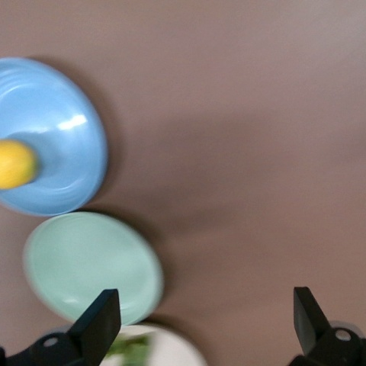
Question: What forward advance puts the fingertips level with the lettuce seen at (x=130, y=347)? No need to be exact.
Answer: Estimated 27 cm.

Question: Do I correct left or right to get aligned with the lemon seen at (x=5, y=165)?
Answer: Should be left.

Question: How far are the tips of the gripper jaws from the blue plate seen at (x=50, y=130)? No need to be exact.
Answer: It's 32 cm.

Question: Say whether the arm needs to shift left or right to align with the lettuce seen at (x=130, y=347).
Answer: Should be left.

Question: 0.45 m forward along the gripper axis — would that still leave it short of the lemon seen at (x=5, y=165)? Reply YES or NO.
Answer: NO

